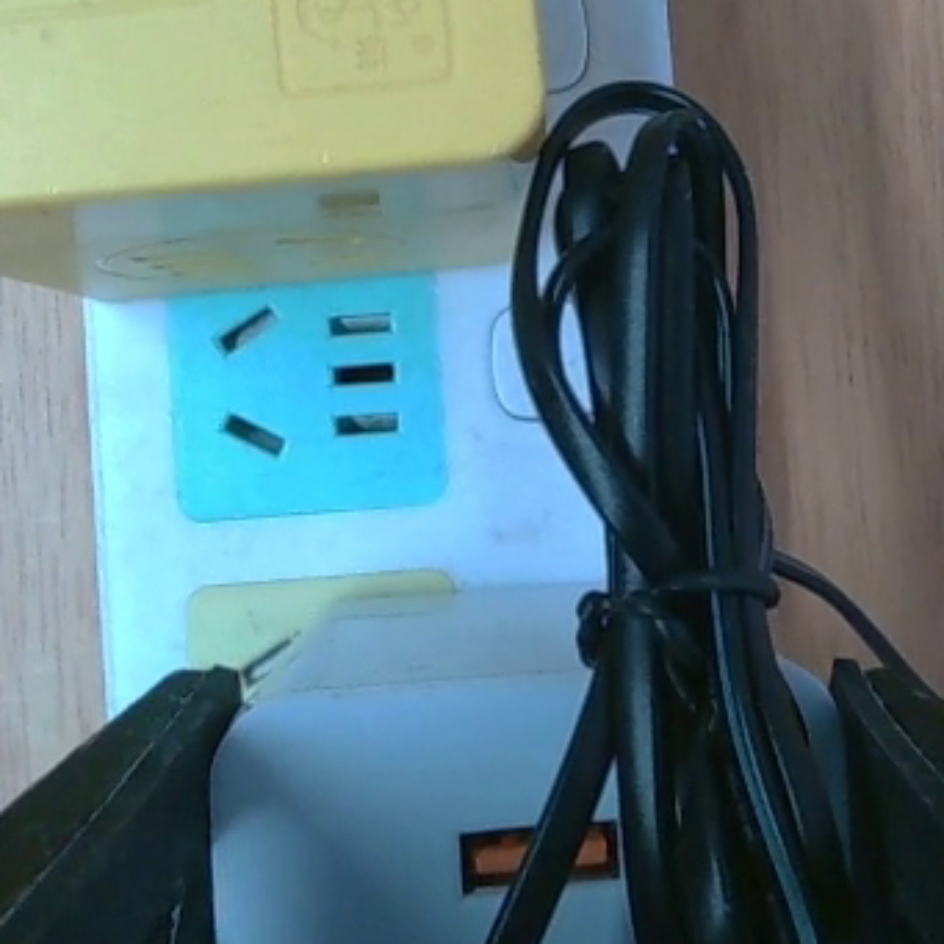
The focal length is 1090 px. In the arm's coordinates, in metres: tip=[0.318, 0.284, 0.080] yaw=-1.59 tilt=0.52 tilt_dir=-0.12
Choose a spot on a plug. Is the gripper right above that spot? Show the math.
Plug: pixel (400, 795)
Where the gripper would land: (533, 726)
Offset right in the picture ≈ -0.011 m
Offset up in the picture ≈ -0.002 m
Picture right, in the arm's axes = (cos(yaw), sin(yaw)) = (cos(-1.59), sin(-1.59)) = (-0.019, -1.000)
Picture up, in the arm's axes = (-sin(yaw), cos(yaw)) = (1.000, -0.019)
Move = offset right × picture right + offset up × picture up = -0.011 × (-0.019, -1.000) + (-0.002) × (1.000, -0.019) = (-0.002, 0.011) m
Goal = tip + move = (0.318, 0.284) + (-0.002, 0.011) = (0.316, 0.295) m
Distance to move = √((-0.002)² + 0.011²) = 0.011 m
Lined up (within 0.02 m)? 0.011 < 0.02, so yes
